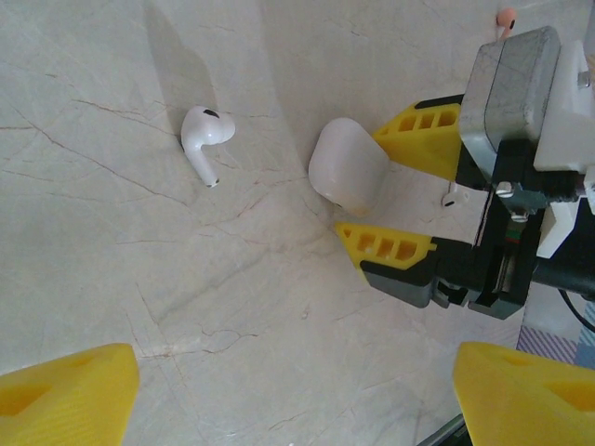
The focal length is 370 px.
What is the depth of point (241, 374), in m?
0.194
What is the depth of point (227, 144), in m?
0.164
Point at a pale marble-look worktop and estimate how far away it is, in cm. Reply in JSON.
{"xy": [112, 279], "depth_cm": 13.9}
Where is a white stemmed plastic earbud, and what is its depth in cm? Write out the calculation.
Pixel: (205, 139)
Endpoints: (194, 169), (214, 111)
Size in pixels = sqrt((214 - 194)**2 + (169 - 111)**2) = 61 px
Physical size ~ 2.5 cm
Distance = focal length * physical size / size in pixels = 370 * 2.5 / 61 = 15.2 cm
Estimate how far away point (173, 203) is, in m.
0.151
